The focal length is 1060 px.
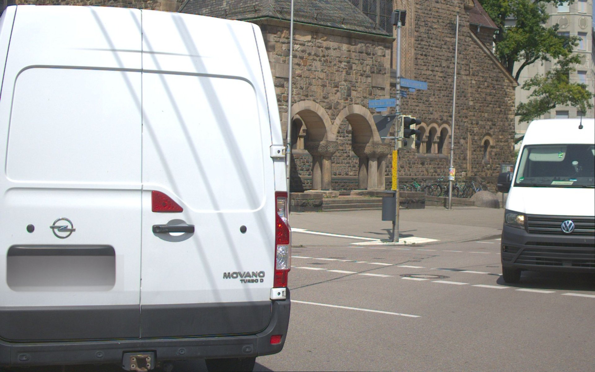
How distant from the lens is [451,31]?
57.0m

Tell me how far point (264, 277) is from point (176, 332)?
0.66 m

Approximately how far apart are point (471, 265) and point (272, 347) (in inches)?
495

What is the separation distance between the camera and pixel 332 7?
4042 cm

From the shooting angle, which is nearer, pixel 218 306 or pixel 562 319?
pixel 218 306

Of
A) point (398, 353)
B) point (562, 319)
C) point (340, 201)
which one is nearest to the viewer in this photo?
point (398, 353)

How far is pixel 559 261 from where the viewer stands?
15021mm

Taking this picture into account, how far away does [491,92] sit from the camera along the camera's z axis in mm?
61822

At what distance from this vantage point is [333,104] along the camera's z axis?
39.5 m

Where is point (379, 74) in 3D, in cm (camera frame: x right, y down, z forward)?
(328, -417, 4144)

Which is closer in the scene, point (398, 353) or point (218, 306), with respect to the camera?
point (218, 306)

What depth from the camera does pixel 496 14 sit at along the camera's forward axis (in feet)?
224

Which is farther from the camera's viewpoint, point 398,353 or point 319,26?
point 319,26

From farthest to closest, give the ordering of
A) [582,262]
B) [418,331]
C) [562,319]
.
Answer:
[582,262] → [562,319] → [418,331]

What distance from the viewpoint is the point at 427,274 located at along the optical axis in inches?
659

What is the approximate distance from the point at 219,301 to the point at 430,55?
165ft

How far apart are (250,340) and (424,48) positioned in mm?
49780

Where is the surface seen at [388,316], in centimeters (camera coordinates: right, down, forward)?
(101, 145, 1157)

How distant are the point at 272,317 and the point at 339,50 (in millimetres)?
33711

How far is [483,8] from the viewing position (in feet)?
222

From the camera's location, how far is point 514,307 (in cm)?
1267

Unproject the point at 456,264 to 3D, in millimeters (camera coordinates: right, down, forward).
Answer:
(2847, 1450, 18728)

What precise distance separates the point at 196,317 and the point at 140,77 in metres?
1.45
